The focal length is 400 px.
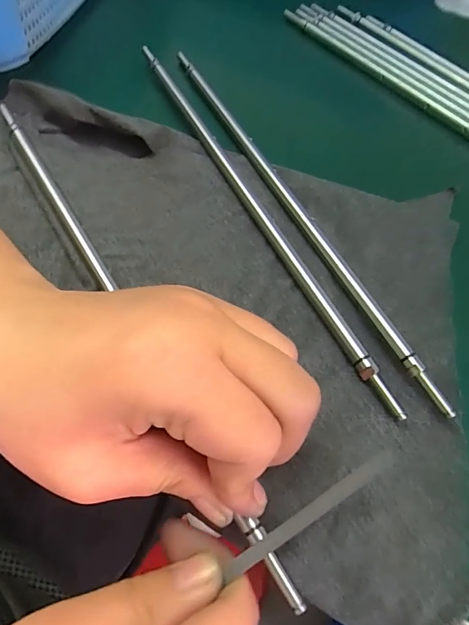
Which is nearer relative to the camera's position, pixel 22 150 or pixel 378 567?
pixel 378 567

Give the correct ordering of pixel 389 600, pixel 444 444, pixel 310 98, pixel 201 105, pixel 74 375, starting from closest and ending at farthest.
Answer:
pixel 74 375, pixel 389 600, pixel 444 444, pixel 201 105, pixel 310 98

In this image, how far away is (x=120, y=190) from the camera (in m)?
0.22

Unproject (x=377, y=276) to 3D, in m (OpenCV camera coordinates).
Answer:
(0.069, -0.017, 0.196)

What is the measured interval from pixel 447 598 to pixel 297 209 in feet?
0.54

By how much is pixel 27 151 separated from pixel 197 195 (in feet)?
0.31

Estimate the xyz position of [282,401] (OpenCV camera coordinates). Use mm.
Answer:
(14, 26, 118)

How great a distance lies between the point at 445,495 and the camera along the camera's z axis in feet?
0.48

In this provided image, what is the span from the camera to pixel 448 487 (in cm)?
14.7

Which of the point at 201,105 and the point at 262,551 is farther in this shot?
the point at 201,105

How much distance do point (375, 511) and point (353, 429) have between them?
0.03 metres

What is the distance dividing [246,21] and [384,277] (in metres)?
0.41

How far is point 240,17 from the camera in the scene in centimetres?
45.2

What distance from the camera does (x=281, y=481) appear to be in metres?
0.15

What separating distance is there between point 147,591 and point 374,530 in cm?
7.6

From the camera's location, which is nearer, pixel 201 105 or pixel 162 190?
pixel 162 190

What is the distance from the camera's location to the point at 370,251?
20.2cm

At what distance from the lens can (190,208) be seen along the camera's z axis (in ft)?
0.69

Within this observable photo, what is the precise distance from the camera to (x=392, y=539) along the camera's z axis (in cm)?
13.6

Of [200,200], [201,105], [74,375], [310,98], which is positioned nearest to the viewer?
[74,375]

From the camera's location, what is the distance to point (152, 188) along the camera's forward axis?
21.7 centimetres

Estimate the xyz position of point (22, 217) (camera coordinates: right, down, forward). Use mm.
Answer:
(-106, -48, 202)
